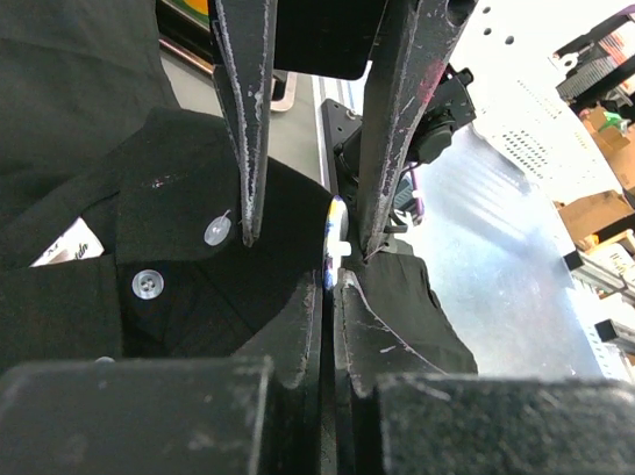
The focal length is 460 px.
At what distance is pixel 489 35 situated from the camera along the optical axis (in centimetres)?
35.7

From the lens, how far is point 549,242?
74.1cm

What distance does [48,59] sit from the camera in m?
0.310

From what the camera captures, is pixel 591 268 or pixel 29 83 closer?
pixel 29 83

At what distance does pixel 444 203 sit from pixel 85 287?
48.5cm

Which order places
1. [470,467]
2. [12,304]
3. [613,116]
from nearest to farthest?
1. [470,467]
2. [12,304]
3. [613,116]

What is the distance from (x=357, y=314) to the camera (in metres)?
0.104

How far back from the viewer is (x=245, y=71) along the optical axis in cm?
12.9

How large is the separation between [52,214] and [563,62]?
1312 millimetres

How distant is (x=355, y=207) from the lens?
0.437 m

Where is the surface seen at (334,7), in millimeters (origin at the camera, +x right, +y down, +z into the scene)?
(6, -82, 159)

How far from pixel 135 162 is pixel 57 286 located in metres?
0.064

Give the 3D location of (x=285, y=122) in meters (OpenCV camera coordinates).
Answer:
(-0.032, -0.118, 0.462)

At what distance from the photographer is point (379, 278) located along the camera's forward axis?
40.7 centimetres

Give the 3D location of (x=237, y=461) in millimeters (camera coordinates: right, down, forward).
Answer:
(-6, 16, 33)

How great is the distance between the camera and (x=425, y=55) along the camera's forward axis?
0.428 feet

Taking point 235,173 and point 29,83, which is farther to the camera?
point 29,83

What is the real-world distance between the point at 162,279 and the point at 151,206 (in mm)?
33

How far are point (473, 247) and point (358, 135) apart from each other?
23.2cm

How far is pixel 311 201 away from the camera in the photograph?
0.182 metres

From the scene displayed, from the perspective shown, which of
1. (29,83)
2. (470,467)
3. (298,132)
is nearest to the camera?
(470,467)

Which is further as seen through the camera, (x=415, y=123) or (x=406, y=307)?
(x=406, y=307)

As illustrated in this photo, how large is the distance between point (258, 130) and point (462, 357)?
1.108 ft
